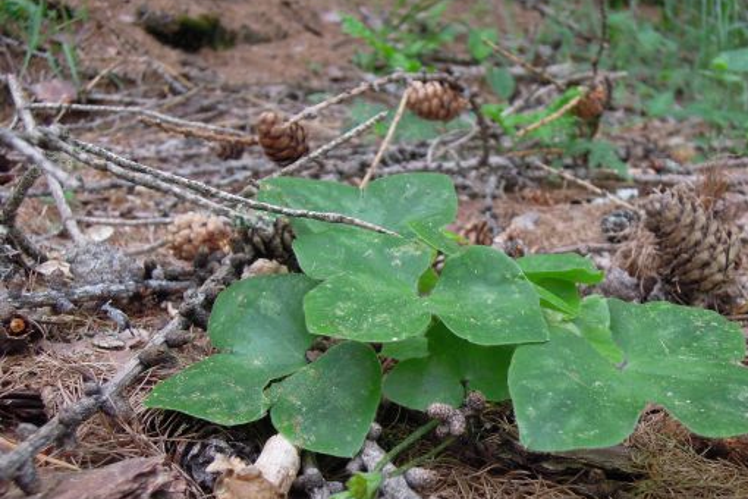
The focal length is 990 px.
1. Need depth of the pine cone located at (691, 242) from the camera.
A: 0.419 m
B: 0.175 m
C: 0.271 m
D: 0.114 m
A: 0.419 m
2. the depth at the large green leaf located at (644, 376)?
A: 0.326 m
B: 1.251 m
C: 0.639 m
A: 0.326 m
3. Can you tell if the spot at pixel (556, 345) is closer to the camera than the spot at pixel (280, 241)?
A: No
B: Yes
B: Yes
4. What is the true 3D distance from the large green leaf located at (644, 376) to the pine cone located at (691, 242)?
A: 0.241 m
B: 0.113 m
B: 0.113 m
